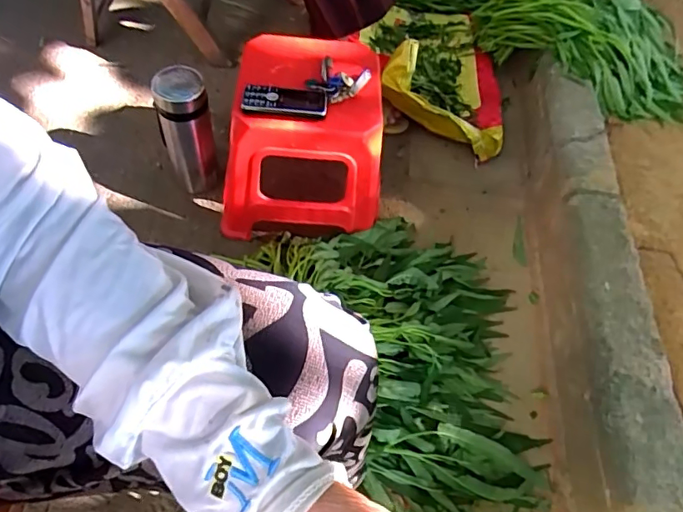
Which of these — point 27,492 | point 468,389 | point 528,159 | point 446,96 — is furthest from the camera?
point 446,96

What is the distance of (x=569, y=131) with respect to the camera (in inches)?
37.32

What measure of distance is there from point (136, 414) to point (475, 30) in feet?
3.982

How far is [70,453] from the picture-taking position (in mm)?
311

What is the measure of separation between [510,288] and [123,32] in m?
1.070

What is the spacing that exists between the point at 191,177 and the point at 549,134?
2.220 feet

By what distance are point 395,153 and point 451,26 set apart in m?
0.475

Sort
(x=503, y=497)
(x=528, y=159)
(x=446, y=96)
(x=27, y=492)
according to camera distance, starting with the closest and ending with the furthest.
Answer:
(x=27, y=492), (x=503, y=497), (x=528, y=159), (x=446, y=96)

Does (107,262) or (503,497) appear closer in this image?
(107,262)

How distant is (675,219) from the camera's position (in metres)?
0.954

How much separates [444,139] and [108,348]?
3.068ft

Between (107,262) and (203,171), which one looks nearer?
(107,262)

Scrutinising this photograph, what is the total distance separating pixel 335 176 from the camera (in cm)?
103.4

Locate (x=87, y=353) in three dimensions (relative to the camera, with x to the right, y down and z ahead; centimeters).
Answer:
(-13.3, 5.1, 26.0)

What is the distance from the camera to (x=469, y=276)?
90.0 cm

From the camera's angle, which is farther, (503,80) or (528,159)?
(503,80)

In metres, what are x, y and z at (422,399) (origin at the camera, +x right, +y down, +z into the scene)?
(0.117, 0.208, 0.744)

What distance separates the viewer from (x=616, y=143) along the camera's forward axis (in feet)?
3.382

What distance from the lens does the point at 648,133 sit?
1.053m

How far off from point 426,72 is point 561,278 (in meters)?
0.631

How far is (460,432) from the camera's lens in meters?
0.730

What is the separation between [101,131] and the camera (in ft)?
3.372

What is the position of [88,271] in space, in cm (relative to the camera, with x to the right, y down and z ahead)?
(-13.5, 0.8, 26.3)
